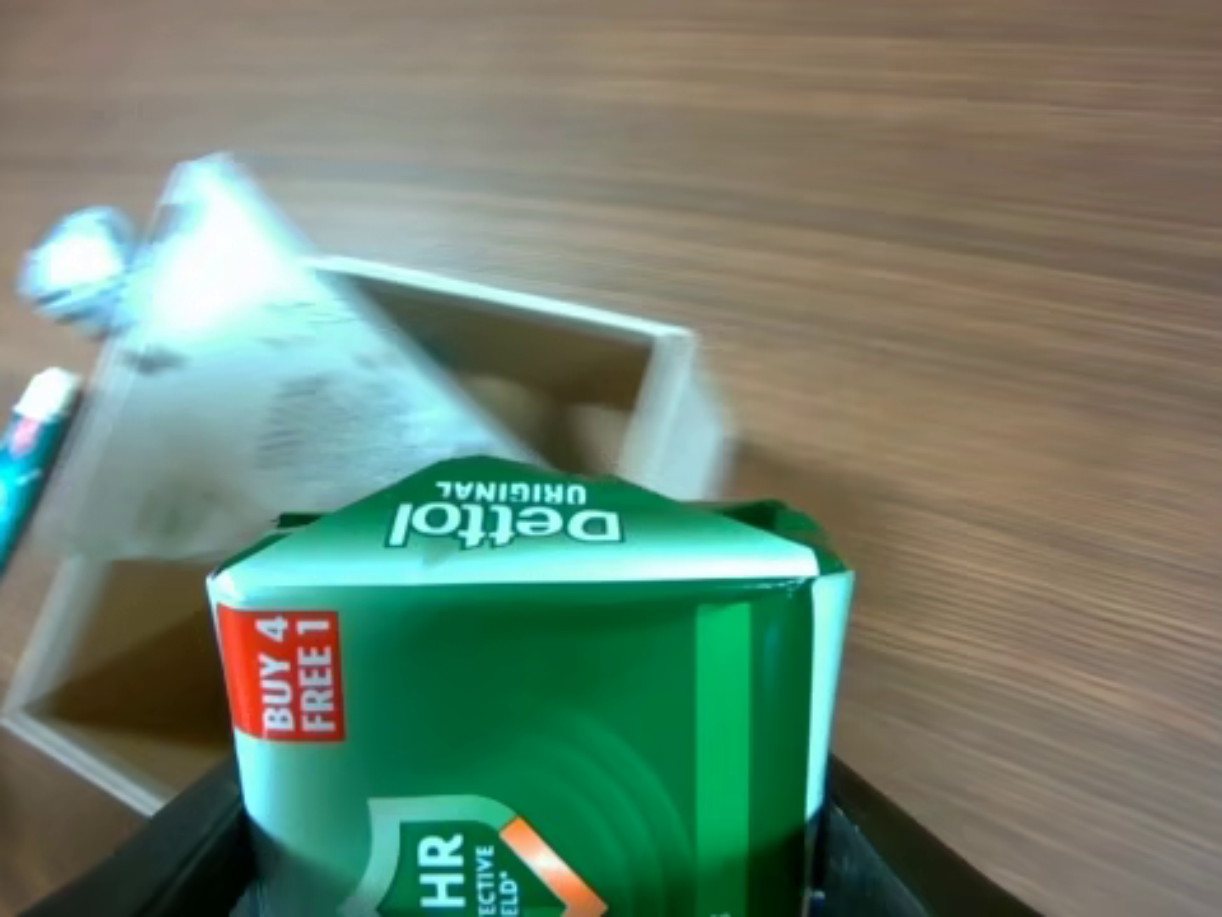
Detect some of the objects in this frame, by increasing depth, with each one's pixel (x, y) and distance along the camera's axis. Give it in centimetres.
- white plastic packet: [248, 383]; 16.6 cm
- crumpled silver ball: [77, 273]; 21.5 cm
- white cardboard box: [118, 678]; 30.2 cm

